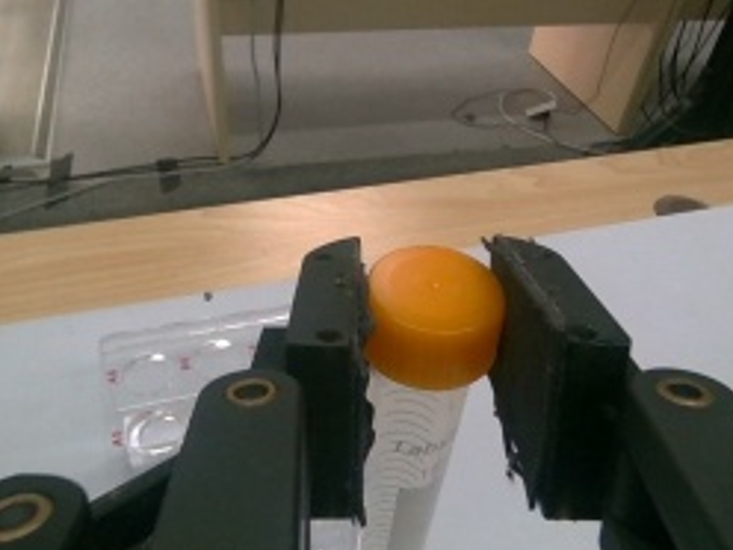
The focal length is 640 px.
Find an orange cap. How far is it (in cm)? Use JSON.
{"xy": [435, 297], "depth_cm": 9.6}
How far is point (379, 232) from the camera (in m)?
0.422
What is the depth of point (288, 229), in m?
0.418
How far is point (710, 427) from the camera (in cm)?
6.5
